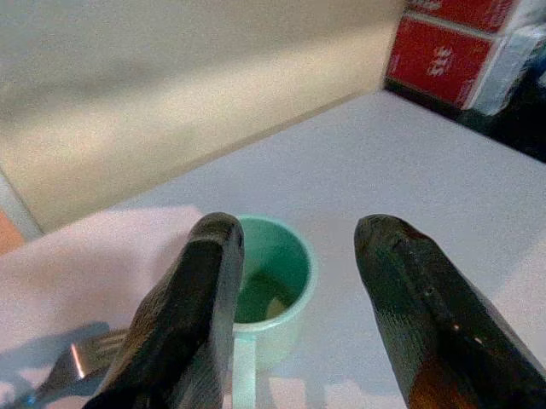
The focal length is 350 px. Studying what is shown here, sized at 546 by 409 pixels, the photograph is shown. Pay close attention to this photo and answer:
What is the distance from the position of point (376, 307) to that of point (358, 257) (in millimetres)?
17

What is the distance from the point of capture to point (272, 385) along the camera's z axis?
232mm

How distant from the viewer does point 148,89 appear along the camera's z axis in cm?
34.2

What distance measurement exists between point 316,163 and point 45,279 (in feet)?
0.97

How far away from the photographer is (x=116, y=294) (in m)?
0.28

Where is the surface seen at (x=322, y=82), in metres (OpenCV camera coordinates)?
(0.075, -0.182, 0.525)

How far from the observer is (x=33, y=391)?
221 mm

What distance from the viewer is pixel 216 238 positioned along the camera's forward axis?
3.03 inches

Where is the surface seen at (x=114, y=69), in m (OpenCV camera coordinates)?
(-0.143, -0.120, 0.311)

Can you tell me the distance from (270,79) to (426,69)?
286 mm

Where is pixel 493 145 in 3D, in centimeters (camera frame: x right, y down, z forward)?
(29.8, -7.8, 46.8)

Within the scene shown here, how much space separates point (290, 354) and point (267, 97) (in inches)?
12.94

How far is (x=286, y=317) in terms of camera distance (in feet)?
0.65

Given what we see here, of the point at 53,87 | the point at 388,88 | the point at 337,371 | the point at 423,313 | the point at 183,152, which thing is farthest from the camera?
the point at 388,88

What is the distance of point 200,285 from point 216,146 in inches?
15.65

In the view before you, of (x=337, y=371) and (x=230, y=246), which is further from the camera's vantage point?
(x=337, y=371)

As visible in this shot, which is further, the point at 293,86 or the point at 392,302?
the point at 293,86

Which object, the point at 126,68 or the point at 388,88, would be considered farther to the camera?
the point at 388,88

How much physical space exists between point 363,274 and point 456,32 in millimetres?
552

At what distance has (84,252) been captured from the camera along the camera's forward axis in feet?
0.99

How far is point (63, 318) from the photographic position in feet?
0.85

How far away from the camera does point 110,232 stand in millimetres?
322

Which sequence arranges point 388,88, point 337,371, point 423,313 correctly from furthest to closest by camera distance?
point 388,88
point 337,371
point 423,313
